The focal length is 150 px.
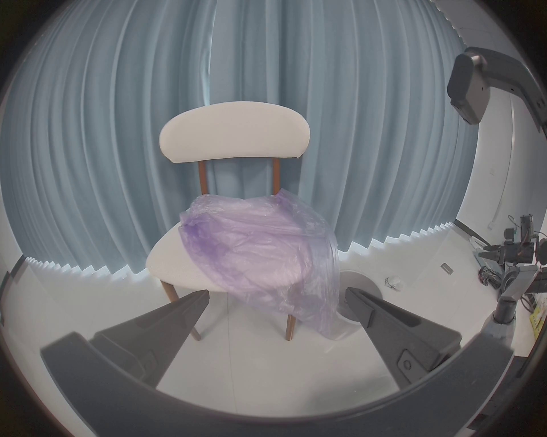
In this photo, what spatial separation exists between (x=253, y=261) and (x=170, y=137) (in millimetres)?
438

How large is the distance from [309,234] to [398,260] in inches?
38.59

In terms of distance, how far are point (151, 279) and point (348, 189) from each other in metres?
1.21

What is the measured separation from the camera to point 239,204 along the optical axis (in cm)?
41.7

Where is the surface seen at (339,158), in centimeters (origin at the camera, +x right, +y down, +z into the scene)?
(29.1, -26.9, 59.1)

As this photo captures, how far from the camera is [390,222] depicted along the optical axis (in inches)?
35.32

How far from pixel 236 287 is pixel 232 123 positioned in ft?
1.46

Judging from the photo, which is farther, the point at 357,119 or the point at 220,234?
the point at 357,119

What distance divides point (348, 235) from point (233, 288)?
2.662 feet

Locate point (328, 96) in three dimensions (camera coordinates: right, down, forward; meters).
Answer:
(0.227, -0.512, 0.482)

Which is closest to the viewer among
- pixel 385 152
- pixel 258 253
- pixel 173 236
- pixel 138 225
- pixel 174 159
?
pixel 258 253

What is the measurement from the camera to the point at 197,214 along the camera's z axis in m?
0.35

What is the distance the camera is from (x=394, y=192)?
80.8cm

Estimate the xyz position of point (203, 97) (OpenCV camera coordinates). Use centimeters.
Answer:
(-25.6, -44.5, 41.2)

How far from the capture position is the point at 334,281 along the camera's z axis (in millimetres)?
273

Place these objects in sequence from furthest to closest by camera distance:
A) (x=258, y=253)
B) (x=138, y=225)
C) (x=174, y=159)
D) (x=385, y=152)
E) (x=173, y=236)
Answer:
1. (x=385, y=152)
2. (x=138, y=225)
3. (x=174, y=159)
4. (x=173, y=236)
5. (x=258, y=253)

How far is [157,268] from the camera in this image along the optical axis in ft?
0.85

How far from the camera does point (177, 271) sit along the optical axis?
25.5cm

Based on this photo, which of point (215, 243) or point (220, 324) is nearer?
point (215, 243)

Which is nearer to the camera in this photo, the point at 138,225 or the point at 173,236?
the point at 173,236

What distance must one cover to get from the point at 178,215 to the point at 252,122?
492 mm

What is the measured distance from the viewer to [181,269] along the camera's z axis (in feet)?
0.85

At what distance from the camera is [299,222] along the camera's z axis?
0.40 m
